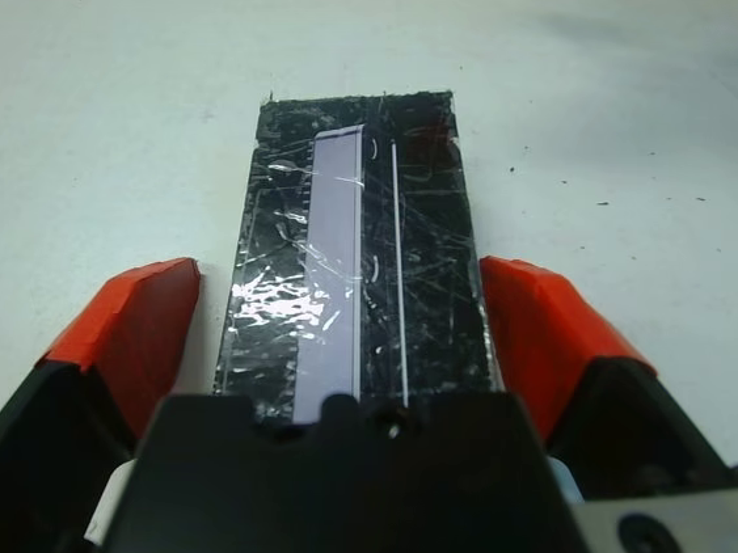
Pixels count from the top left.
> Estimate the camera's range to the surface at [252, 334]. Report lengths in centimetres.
I'd estimate 9.7 centimetres.
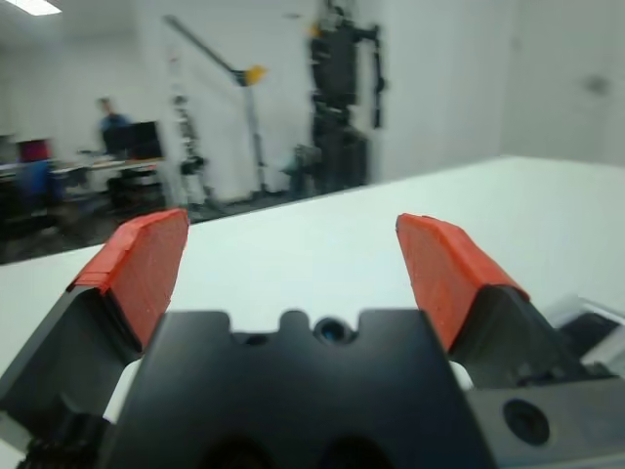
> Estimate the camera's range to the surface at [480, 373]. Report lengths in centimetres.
I'd estimate 7.7 centimetres.
